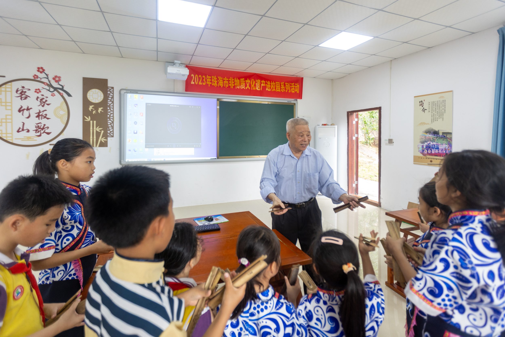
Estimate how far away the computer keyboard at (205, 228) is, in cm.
200.0
